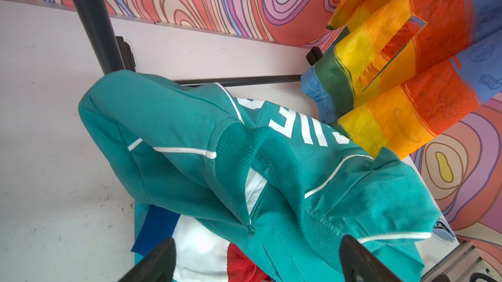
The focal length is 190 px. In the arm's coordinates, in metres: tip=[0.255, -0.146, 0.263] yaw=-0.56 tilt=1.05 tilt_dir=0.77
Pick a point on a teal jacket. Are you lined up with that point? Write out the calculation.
Teal jacket: pixel (241, 164)
Going straight down, the gripper lands at: (205, 254)
Offset right in the image: about -0.007 m, after correcting for the viewing angle (in raw pixels, the point is right of the landing spot)
Offset up in the image: about 0.047 m
Image right, in the arm's axes = (cos(yaw), sin(yaw)) = (cos(-0.56), sin(-0.56)) = (0.847, -0.531)
Image up, in the arm's axes = (-sin(yaw), cos(yaw)) = (0.531, 0.847)
Move = offset right * image right + offset up * image up = -0.007 * (0.847, -0.531) + 0.047 * (0.531, 0.847) = (0.019, 0.044) m
New position = tip + move = (0.255, -0.146) + (0.019, 0.044) = (0.274, -0.102) m
Distance to move = sqrt(0.019^2 + 0.044^2) = 0.048 m
Lined up (within 0.02 m)? 0.048 >= 0.02, so no
